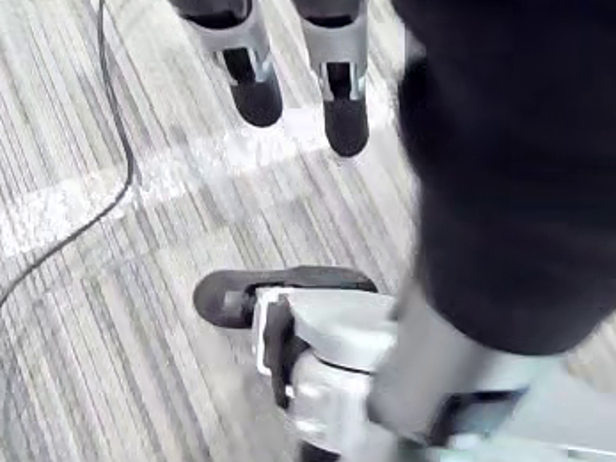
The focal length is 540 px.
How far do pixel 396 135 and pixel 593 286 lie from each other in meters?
0.610

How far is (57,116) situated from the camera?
0.645 metres

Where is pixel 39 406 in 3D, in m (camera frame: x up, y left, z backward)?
(-0.167, 0.250, -0.584)

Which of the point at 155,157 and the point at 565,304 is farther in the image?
the point at 155,157

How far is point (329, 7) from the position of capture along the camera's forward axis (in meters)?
0.134

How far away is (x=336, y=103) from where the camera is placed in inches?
7.63

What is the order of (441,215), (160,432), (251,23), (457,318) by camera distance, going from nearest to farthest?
(441,215) < (457,318) < (251,23) < (160,432)

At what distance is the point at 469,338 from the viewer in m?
0.113

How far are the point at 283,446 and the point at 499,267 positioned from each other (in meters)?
0.549

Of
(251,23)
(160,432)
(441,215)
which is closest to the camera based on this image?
(441,215)

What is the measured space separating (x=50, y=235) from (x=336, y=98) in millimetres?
505

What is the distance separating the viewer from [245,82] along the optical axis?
189 millimetres

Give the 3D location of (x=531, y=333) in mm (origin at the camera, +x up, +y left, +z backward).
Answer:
(-17, -37, -86)

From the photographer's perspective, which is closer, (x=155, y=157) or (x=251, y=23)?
(x=251, y=23)

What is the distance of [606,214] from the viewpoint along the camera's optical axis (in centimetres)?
6.3

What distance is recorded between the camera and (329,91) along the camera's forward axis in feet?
0.616

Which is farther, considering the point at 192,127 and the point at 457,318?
the point at 192,127

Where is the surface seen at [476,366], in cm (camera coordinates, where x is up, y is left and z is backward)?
(-3.1, -3.9, -12.0)

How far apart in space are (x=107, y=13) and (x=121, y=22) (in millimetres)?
18

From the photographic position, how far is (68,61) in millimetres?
658

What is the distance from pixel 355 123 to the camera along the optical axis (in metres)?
0.205

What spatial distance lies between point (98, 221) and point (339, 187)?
25.9 cm

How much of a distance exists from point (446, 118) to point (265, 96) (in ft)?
0.473
